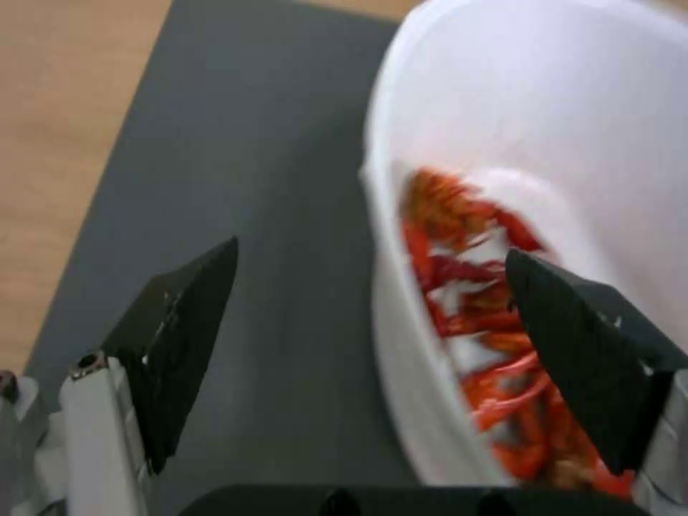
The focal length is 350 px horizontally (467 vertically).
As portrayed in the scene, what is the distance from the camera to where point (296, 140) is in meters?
0.242

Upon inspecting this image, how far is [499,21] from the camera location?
184 millimetres

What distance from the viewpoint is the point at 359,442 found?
17.0 centimetres

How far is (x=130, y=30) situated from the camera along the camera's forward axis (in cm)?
26.8

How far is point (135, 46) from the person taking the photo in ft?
0.861

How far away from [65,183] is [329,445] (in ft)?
0.640

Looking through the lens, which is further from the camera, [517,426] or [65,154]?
[65,154]

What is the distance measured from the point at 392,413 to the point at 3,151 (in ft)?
0.854

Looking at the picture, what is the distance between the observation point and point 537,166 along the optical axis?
22.5 cm

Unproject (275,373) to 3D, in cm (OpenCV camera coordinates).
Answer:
(-3.5, 4.3, 17.8)

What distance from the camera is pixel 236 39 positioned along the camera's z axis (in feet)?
0.910

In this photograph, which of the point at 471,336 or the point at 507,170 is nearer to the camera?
the point at 471,336

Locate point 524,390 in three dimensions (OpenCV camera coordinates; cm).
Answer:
(8.7, 4.7, 16.5)

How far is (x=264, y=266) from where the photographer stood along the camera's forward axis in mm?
200

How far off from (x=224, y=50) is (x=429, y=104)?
172 mm

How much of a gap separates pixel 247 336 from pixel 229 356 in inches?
0.46

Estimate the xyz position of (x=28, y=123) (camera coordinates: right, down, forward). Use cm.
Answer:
(-20.4, -6.7, 22.1)

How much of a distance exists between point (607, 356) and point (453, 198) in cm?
11.4

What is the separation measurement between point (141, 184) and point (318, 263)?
0.115 metres

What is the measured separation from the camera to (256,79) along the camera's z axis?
0.858 ft

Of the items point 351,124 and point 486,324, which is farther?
point 351,124
